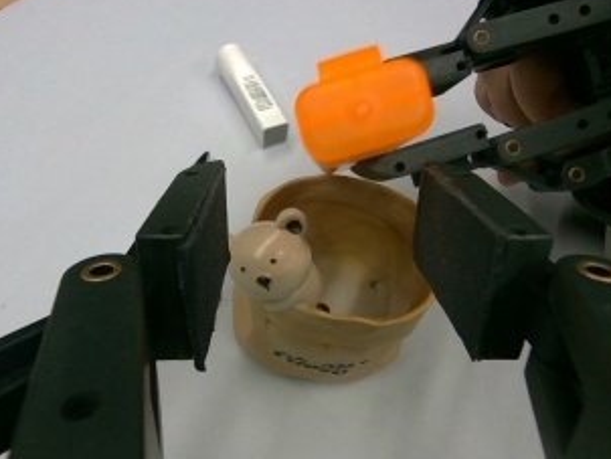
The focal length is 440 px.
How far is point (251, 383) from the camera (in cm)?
21.2
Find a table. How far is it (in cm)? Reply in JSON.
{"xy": [15, 156], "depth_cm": 28.5}
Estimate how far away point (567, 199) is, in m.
0.290
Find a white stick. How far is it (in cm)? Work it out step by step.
Location: (251, 94)
Opposite edges: (237, 103), (265, 87)
Apparent size = √((265 − 237)² + (103 − 87)²) = 32 px
True size ≈ 2.3 cm
Depth = focal length × true size / apparent size = 440 × 2.3 / 32 = 31.6 cm
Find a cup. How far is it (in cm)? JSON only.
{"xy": [348, 328], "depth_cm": 15.6}
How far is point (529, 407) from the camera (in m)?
0.212
